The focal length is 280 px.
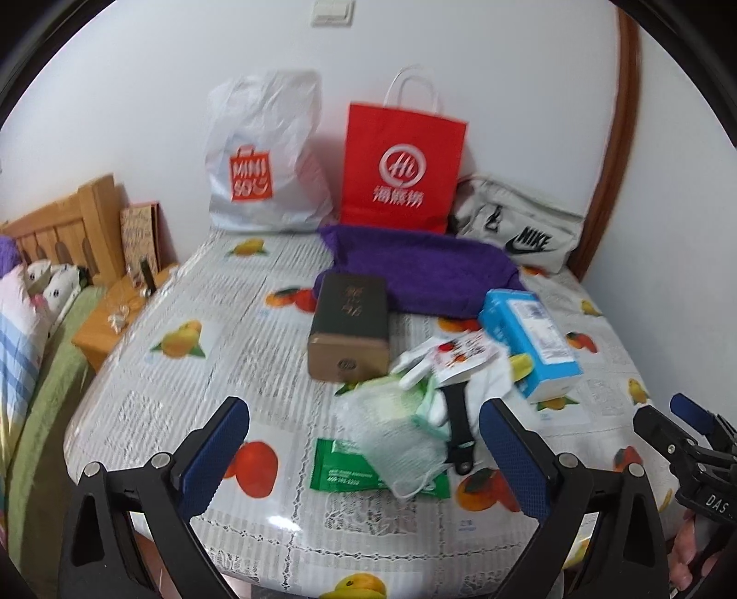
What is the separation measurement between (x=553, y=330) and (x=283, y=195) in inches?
19.01

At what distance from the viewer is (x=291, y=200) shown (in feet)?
1.541

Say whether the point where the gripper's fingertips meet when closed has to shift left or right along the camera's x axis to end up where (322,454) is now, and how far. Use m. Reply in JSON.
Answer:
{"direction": "left", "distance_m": 0.037}

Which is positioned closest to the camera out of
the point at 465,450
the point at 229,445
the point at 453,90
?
the point at 229,445

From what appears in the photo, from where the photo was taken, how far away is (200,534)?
153mm

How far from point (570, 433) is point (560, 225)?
0.496 meters

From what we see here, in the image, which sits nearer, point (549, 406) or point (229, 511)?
point (229, 511)

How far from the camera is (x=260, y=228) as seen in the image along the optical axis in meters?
0.507

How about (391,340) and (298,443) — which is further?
(391,340)

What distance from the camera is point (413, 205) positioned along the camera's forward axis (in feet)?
1.745

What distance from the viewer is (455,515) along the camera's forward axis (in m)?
0.198

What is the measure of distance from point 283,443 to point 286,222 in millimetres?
406

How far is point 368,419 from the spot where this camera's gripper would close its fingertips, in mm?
115

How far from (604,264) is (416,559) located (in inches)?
34.26

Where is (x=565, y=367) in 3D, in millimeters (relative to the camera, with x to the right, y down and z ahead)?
(242, 57, 274)

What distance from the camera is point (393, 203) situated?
0.535 meters

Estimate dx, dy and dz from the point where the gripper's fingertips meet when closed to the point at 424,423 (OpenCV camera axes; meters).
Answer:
(0.055, 0.060, 0.113)

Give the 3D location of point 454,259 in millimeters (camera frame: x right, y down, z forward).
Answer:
(178, -118, 526)

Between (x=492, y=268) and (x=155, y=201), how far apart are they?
90.9cm

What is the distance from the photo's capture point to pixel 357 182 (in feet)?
1.685

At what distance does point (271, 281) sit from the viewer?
415 millimetres

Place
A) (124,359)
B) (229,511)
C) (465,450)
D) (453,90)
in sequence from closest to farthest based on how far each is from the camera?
(229,511) < (465,450) < (124,359) < (453,90)

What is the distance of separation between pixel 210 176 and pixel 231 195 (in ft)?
0.246

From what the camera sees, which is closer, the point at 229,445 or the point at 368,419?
the point at 229,445

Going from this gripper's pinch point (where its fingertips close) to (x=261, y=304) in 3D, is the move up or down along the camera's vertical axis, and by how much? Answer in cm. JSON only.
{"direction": "up", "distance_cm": 5.6}

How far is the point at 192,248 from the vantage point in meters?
0.720

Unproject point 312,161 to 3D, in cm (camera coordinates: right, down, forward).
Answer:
(-9.5, -29.1, 45.6)
